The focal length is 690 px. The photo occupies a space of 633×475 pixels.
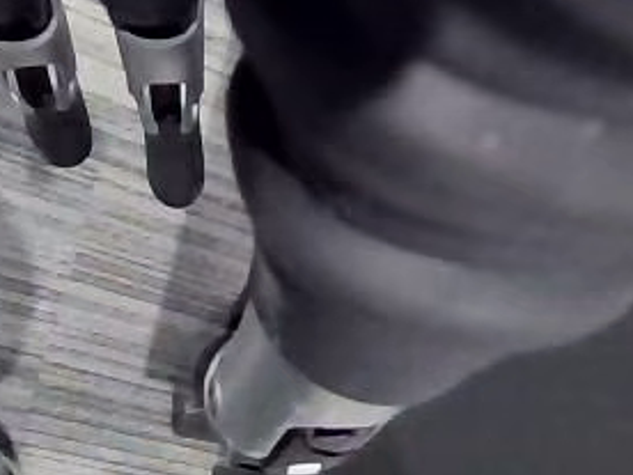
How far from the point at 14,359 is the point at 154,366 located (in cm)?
12.5

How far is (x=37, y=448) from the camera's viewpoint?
57.8 centimetres

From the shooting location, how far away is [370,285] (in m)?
0.082

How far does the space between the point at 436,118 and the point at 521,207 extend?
0.53 inches

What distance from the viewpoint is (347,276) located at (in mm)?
83

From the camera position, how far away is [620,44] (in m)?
0.057

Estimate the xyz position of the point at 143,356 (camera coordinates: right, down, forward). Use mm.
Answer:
(-162, 112, 632)

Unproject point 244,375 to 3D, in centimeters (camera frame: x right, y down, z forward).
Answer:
(-1.7, 3.3, 16.2)

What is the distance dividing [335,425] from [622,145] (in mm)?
99

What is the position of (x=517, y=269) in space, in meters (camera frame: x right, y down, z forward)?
(0.021, 0.004, 0.077)

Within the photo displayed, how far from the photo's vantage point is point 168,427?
635mm

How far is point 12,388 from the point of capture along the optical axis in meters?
0.576

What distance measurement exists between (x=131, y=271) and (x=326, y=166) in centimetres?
59.4

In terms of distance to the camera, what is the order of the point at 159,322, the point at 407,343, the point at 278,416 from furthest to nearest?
the point at 159,322, the point at 278,416, the point at 407,343

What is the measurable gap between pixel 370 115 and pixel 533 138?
15 mm

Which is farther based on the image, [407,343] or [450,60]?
[407,343]

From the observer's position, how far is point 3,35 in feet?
0.442

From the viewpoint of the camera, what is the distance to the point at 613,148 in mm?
66

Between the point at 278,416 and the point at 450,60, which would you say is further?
the point at 278,416

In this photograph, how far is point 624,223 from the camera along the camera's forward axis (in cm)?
7.2

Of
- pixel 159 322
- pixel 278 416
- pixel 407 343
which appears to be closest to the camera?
pixel 407 343

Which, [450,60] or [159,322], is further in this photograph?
[159,322]
